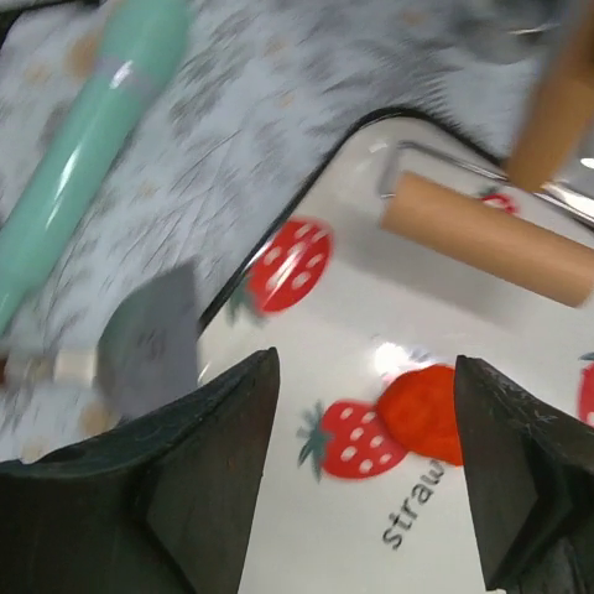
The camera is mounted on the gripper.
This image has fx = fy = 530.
Distance check: which is farther from the gripper's fingertips, the roller located at (433, 215) or the teal rolling pin located at (116, 99)? -> the teal rolling pin
With the teal rolling pin located at (116, 99) as the reference, is the tray located at (383, 308) to its left or right in the image? -> right
Assuming the tray located at (383, 308) stays put, should the teal rolling pin located at (116, 99) be carried down or up in the picture to reach it? -> down
